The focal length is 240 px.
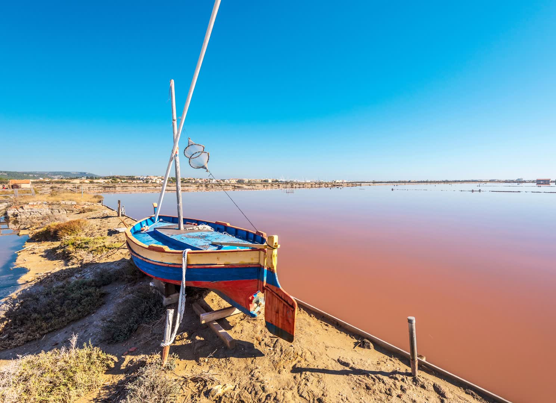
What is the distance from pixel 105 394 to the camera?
12.2 ft

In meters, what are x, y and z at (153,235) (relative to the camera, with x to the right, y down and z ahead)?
(-4.20, 1.14, 8.06)

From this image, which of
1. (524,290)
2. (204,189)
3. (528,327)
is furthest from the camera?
(204,189)

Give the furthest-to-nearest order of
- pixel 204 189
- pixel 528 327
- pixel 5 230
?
pixel 204 189, pixel 5 230, pixel 528 327

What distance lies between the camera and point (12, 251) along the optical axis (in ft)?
36.5

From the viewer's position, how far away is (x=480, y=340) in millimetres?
5383

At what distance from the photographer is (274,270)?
4.76m

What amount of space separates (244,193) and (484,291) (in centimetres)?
4605

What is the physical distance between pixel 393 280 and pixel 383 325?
2779 millimetres

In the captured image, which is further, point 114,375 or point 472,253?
point 472,253

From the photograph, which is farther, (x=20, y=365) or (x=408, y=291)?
(x=408, y=291)

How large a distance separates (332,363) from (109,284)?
712 cm

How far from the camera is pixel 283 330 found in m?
4.58

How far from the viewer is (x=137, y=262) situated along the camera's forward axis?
6508 millimetres

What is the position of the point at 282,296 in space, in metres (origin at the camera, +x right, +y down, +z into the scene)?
(0.09, 1.79, 4.54)

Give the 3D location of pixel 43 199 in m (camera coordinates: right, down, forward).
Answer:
(-24.43, -0.17, 24.92)

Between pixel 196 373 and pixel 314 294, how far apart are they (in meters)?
4.15

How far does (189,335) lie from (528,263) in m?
13.1

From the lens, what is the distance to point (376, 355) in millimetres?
4582

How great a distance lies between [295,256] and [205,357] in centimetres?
643

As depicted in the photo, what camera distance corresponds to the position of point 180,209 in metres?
7.39

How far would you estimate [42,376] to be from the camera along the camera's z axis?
3691 mm

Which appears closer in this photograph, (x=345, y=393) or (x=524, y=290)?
(x=345, y=393)
